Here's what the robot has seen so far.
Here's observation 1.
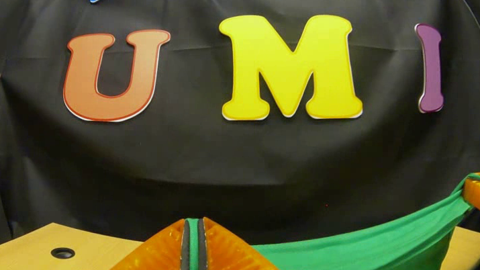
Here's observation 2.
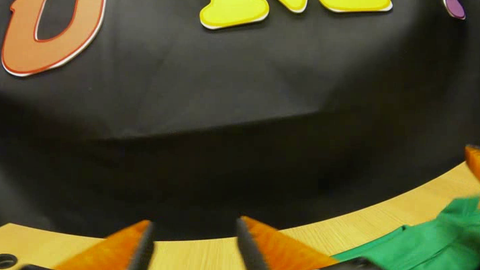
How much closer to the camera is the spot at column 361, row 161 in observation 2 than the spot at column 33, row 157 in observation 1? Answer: 9.3 cm.
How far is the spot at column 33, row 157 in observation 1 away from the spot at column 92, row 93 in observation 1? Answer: Roughly 29.9 cm.
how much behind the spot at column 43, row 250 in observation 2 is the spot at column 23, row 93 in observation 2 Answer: Roughly 5.2 cm.
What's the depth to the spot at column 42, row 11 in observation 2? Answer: Roughly 22.1 cm.
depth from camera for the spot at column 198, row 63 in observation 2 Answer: Roughly 25.8 cm.
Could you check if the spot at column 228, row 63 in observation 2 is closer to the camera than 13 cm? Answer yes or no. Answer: No.
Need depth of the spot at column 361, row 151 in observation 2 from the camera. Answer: Roughly 30.2 cm.
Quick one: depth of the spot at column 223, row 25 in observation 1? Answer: Roughly 44.8 cm.
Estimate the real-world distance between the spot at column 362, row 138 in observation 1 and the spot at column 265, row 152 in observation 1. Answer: Roughly 23.3 cm.
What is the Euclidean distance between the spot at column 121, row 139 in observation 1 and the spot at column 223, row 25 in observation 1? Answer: Roughly 38.5 cm.
